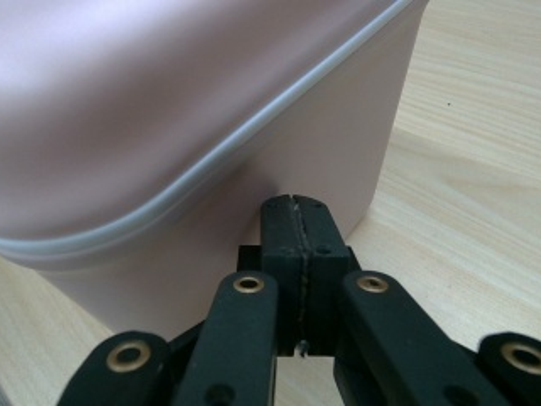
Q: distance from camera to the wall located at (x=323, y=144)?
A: Approximately 11.4 centimetres.
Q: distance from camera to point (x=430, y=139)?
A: Approximately 25.3 centimetres.
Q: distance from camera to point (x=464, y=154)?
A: Approximately 24.2 centimetres.
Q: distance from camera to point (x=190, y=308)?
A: Approximately 10.3 centimetres.
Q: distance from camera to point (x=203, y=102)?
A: Approximately 7.0 centimetres.
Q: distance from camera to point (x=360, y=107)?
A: Approximately 12.5 centimetres.
